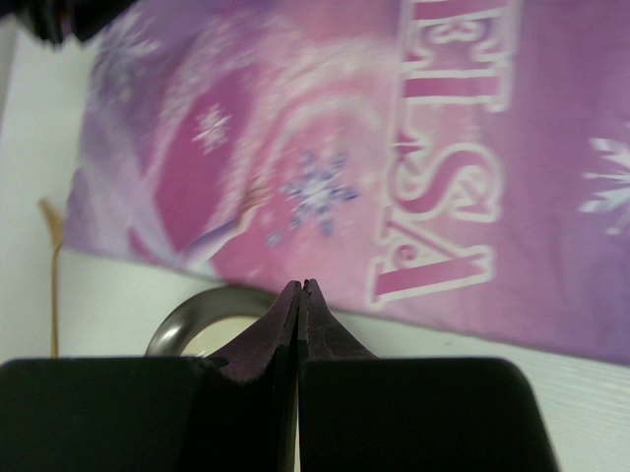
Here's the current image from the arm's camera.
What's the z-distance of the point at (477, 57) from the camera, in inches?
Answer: 10 in
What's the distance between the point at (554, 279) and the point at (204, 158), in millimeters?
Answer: 294 mm
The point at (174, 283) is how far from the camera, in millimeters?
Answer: 371 mm
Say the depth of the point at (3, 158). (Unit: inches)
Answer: 21 in
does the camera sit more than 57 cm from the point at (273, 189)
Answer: No
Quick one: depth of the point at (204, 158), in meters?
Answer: 0.36 m
